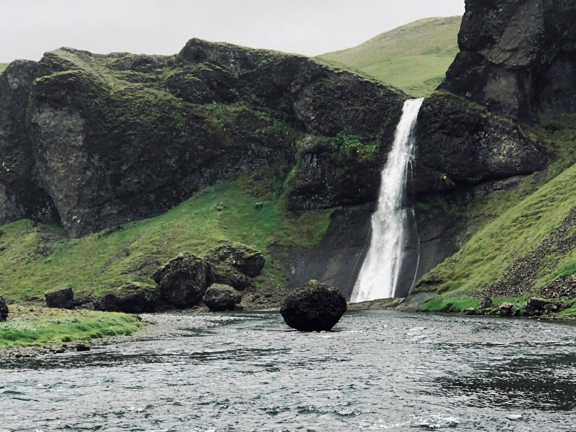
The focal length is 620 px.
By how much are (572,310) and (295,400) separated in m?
38.1

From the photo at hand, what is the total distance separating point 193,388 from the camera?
79.2ft

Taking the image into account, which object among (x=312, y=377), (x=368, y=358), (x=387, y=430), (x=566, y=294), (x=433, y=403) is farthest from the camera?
(x=566, y=294)

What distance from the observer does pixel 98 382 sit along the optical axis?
82.8ft

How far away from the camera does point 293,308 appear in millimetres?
48423

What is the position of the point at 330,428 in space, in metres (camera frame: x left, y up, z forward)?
(-1.17, -5.93, 17.75)

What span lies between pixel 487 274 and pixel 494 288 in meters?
6.28

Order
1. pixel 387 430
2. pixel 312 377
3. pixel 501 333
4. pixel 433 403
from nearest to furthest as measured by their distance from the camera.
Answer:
pixel 387 430 < pixel 433 403 < pixel 312 377 < pixel 501 333

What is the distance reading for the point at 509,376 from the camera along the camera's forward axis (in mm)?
25265

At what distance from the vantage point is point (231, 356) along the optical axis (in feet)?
114

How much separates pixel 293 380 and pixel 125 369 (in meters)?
8.62

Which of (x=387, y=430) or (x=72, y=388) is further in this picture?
(x=72, y=388)

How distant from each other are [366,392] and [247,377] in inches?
240

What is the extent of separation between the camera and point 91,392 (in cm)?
2301

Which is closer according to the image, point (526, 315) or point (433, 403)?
point (433, 403)

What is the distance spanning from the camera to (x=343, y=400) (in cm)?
2149

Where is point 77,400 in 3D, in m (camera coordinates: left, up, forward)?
(7.32, -6.41, 21.59)

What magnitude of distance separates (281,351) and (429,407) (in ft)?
55.1

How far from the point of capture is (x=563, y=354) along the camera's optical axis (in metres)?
30.6

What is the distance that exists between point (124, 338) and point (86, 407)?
91.3ft

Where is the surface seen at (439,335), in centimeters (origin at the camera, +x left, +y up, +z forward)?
(-1020, -805, 4310)

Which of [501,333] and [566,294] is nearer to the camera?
[501,333]

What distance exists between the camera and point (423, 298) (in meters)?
80.2
